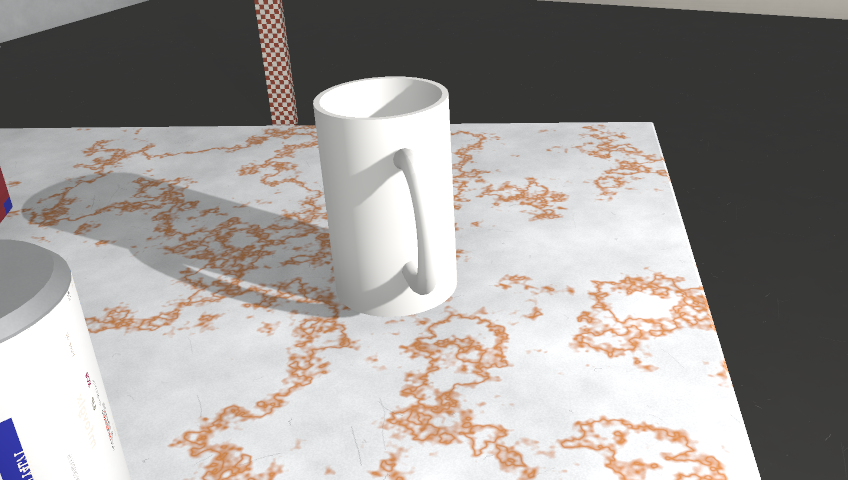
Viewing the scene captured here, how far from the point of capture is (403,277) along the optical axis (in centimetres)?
42.6

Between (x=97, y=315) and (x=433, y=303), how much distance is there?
179 mm

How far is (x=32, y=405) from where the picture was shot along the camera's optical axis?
25.4 cm

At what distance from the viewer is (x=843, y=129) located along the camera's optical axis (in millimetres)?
2273

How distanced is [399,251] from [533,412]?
0.105 meters

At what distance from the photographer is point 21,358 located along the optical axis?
0.247 metres

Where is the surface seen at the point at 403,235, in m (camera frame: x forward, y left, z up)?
(0.415, 0.010, 0.002)

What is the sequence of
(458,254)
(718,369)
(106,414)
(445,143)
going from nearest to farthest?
1. (106,414)
2. (718,369)
3. (445,143)
4. (458,254)

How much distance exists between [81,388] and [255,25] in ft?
12.013

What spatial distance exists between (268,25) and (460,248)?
2.060m

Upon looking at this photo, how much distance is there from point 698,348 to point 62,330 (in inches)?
10.82

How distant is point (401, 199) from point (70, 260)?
230 millimetres

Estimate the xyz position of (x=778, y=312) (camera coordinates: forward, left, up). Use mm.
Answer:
(1524, -633, -129)

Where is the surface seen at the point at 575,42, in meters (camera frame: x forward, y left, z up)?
(3.192, -0.567, 0.739)

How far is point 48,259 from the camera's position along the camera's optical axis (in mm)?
274

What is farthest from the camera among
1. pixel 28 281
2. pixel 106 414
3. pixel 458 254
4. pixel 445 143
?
pixel 458 254

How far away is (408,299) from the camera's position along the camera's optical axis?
43.2 cm

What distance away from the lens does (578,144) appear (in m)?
0.629

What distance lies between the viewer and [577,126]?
66.2cm

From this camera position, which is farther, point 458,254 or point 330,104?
point 458,254

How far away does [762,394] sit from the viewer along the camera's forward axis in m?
1.327

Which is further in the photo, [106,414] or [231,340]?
[231,340]

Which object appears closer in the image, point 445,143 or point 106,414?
point 106,414
